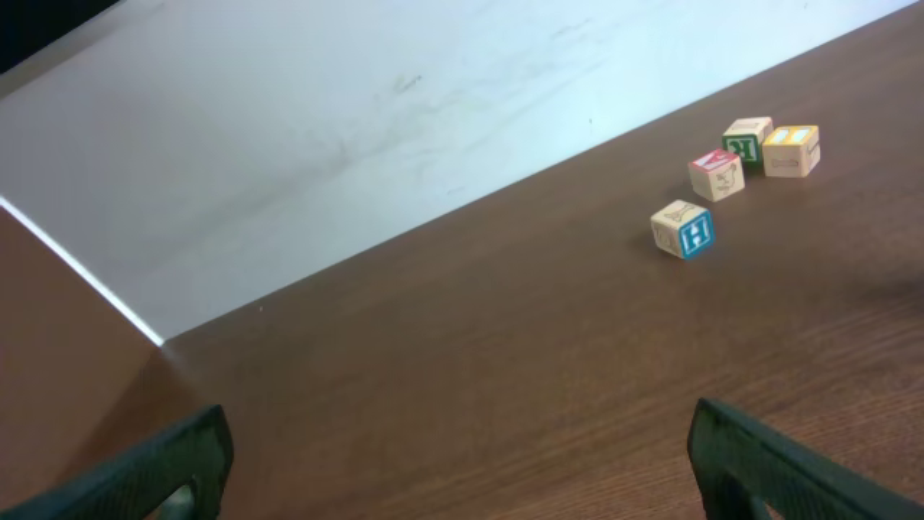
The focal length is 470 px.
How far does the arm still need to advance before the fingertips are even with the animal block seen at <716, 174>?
308mm
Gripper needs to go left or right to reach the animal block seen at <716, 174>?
Right
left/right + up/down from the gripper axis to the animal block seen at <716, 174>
209mm right; 33mm down
